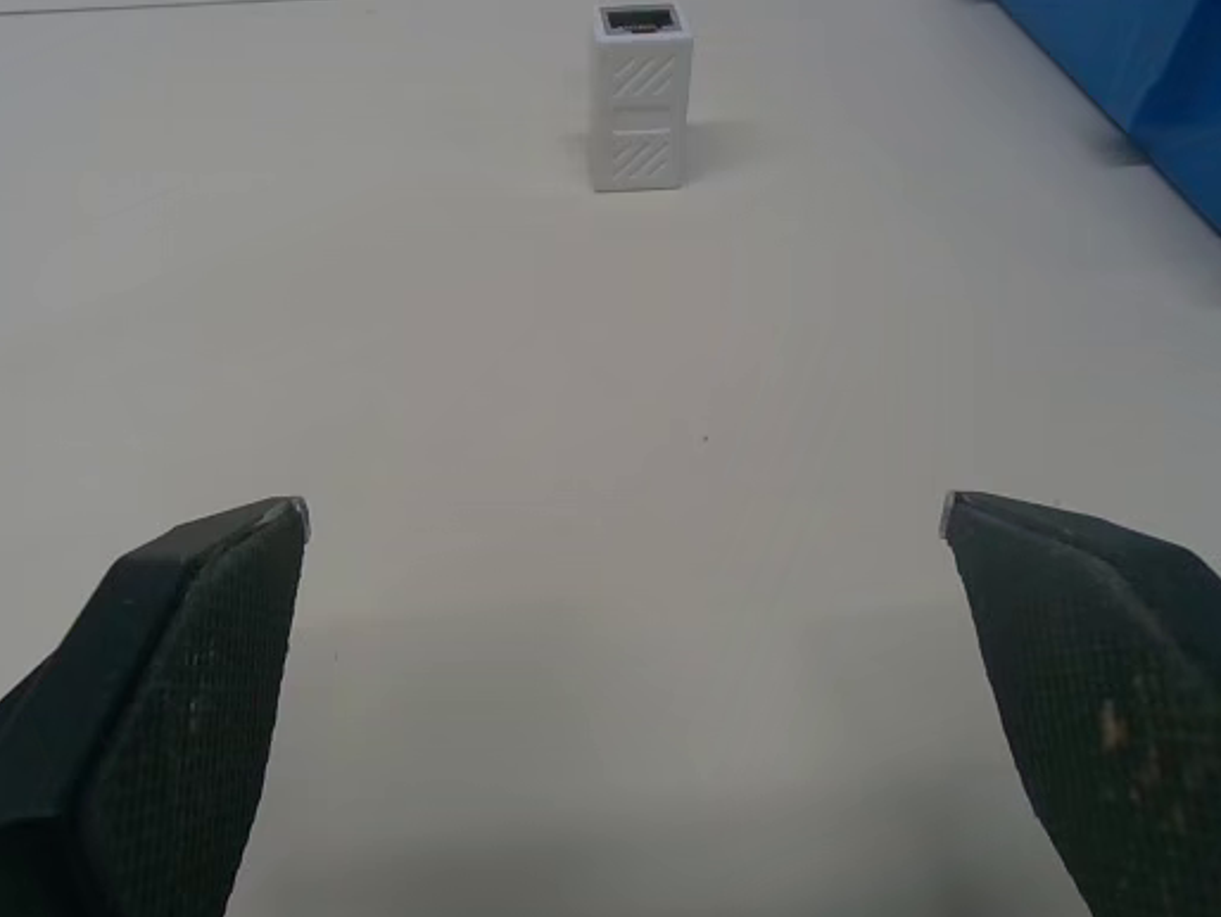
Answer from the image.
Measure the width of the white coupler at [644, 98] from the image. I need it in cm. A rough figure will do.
about 2 cm

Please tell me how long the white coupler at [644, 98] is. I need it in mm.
about 39 mm

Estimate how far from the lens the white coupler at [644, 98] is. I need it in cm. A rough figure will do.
about 20 cm

